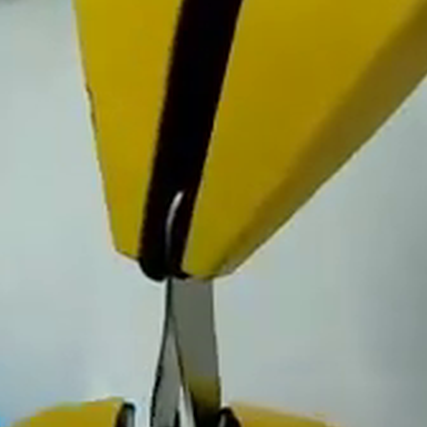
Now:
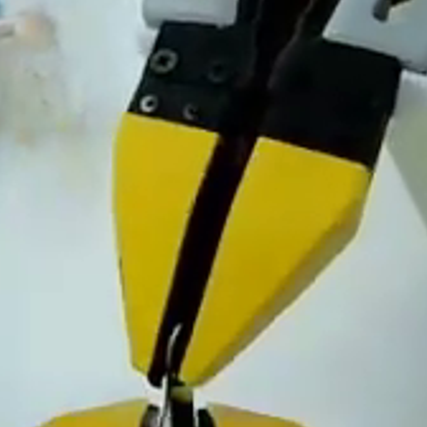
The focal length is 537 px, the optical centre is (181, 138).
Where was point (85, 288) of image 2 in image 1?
[65, 136]
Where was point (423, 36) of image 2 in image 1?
moved
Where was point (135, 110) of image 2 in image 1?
moved
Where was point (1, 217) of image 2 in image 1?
out of view
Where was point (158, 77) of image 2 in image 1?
moved
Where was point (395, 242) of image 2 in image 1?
out of view
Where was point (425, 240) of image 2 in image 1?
out of view
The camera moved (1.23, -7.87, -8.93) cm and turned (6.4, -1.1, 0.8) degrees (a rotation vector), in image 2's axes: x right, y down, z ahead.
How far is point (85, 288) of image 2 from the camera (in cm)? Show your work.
Same point in image 1: (65, 136)
Lens distortion: too large to triangulate
Estimated depth ≈ 38.3 cm
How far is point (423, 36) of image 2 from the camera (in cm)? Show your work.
Same point in image 1: it moved, so can't triangulate
Estimated depth ≈ 9.4 cm
